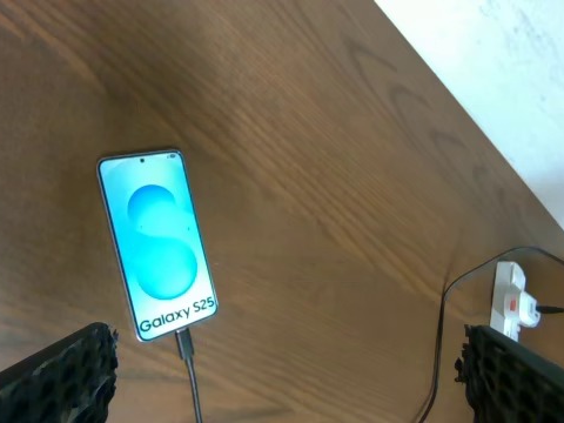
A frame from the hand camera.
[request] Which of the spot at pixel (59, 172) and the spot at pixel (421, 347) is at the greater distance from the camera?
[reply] spot at pixel (421, 347)
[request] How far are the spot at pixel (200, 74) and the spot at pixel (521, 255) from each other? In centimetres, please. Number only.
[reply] 69.4
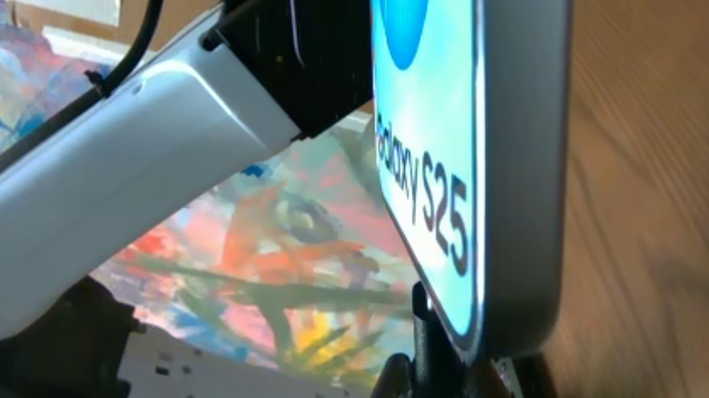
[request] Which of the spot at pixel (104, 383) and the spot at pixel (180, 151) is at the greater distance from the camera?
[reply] spot at pixel (104, 383)
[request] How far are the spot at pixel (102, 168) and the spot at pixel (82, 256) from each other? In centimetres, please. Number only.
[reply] 5.0
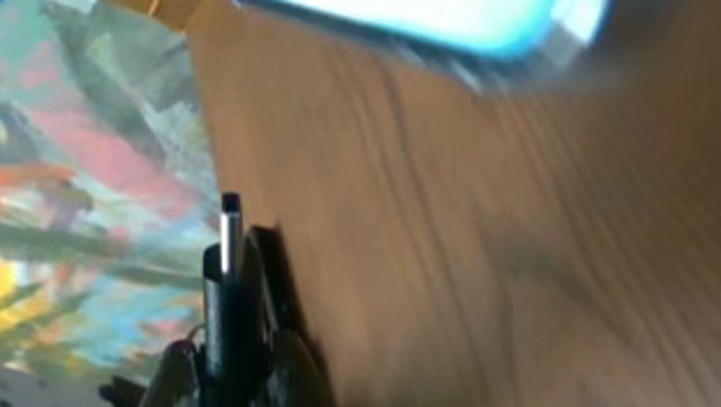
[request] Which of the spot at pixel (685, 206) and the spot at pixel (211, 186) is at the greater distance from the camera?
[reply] spot at pixel (211, 186)
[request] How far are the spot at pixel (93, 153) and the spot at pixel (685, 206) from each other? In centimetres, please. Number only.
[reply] 80.8
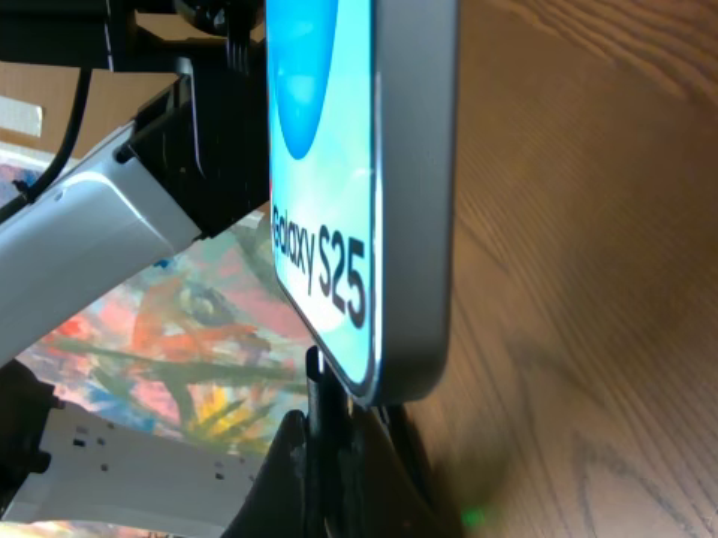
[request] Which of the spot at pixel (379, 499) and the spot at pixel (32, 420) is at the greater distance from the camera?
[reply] spot at pixel (32, 420)
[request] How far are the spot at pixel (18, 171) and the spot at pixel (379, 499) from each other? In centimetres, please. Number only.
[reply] 86.9
